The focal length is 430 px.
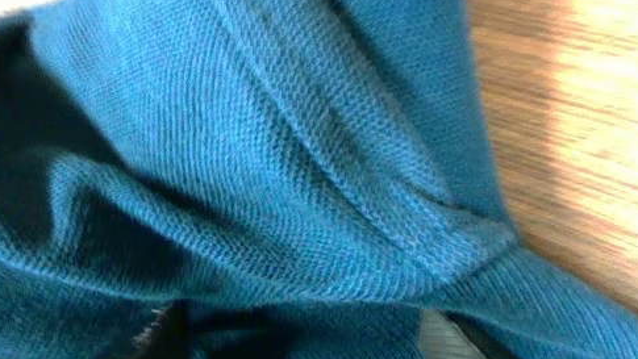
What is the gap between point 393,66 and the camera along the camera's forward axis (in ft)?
0.283

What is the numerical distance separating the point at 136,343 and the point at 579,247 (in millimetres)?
91

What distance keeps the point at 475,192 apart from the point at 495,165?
12 mm

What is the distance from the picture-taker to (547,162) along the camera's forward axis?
9.3 cm

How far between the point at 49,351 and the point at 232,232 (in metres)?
0.054

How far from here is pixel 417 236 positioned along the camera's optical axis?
81mm

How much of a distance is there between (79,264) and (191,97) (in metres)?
0.042

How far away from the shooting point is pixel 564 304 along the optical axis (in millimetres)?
83

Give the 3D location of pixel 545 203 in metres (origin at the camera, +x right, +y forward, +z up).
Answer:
(0.050, 0.095, -0.005)

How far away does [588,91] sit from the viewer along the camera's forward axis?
89 mm

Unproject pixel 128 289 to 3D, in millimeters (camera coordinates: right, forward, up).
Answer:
(-41, 92, -24)

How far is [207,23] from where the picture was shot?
0.084m

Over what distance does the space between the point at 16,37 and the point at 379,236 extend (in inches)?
4.36

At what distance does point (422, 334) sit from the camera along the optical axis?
0.098m

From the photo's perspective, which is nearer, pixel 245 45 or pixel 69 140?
pixel 245 45

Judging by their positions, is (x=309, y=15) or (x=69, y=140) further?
(x=69, y=140)

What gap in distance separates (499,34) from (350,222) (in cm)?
5.4

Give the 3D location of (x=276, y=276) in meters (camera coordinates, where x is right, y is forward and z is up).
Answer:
(-0.008, 0.085, -0.019)

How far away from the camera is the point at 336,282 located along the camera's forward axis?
84mm

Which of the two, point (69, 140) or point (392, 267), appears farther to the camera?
point (69, 140)

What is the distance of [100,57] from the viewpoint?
97mm
